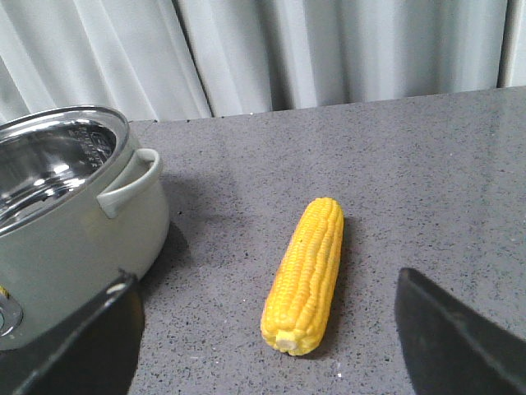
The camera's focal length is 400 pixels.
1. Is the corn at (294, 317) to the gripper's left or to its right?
Right
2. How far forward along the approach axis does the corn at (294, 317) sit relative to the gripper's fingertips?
Roughly 5.5 in
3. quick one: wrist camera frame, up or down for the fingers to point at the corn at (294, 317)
Down
